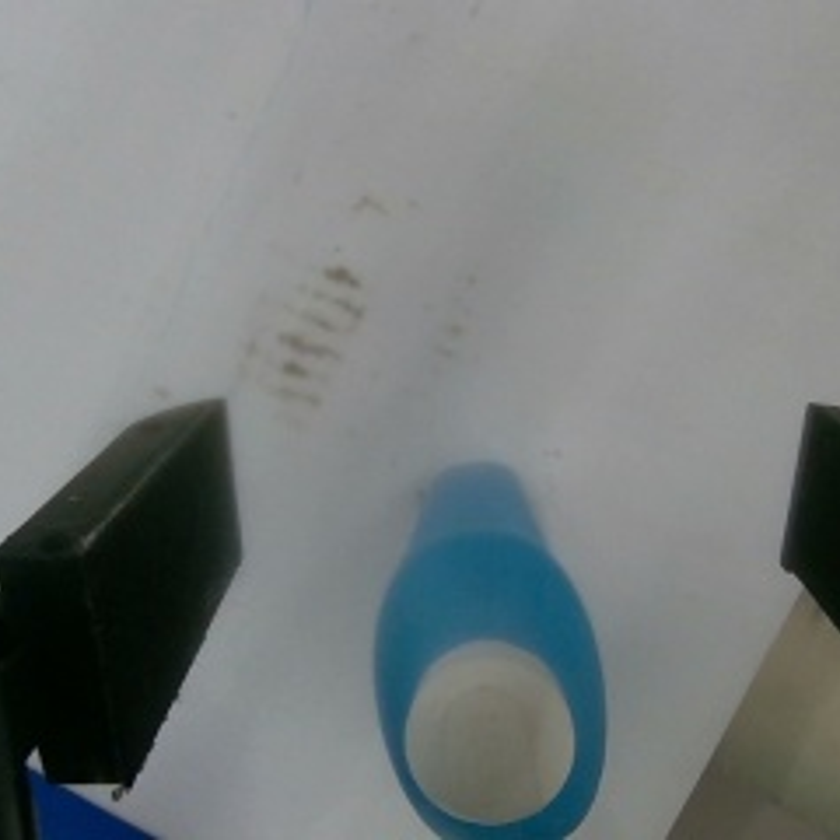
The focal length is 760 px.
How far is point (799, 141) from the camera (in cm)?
31.7
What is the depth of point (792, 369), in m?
0.322
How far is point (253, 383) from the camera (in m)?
0.333
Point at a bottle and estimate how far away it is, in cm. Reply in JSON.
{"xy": [488, 659], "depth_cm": 14.9}
